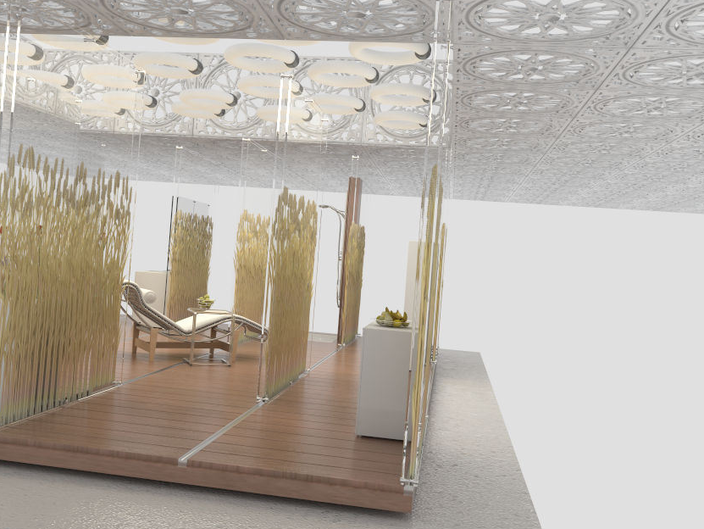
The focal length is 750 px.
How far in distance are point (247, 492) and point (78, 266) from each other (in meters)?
2.13

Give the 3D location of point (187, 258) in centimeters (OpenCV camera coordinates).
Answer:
(-243, -8, 1102)

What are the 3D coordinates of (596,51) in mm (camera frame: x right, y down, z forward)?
(1749, -1525, 5435)

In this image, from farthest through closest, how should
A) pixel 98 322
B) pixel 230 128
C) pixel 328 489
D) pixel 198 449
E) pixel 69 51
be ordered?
pixel 230 128 > pixel 98 322 > pixel 69 51 > pixel 198 449 > pixel 328 489

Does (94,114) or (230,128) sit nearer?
(94,114)

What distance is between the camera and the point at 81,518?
3.57 meters

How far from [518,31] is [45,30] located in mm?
3082

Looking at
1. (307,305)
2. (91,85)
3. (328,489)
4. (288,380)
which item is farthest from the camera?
(307,305)

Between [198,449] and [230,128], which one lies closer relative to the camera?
[198,449]

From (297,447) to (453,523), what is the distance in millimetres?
1106

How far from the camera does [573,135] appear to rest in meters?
8.72

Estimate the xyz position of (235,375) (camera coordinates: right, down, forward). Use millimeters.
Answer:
(-1119, 1057, 7152)

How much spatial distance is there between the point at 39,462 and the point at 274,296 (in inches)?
87.5

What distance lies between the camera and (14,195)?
14.4 ft

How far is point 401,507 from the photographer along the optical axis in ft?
12.9

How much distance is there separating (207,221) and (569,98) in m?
6.52

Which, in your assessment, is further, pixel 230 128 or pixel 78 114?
pixel 230 128

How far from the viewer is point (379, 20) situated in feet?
16.6

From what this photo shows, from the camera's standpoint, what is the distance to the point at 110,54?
5.48 meters

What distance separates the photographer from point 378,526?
3.82 meters

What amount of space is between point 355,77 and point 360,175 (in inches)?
109

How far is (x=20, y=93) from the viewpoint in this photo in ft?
14.4

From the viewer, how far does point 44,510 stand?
3626 mm
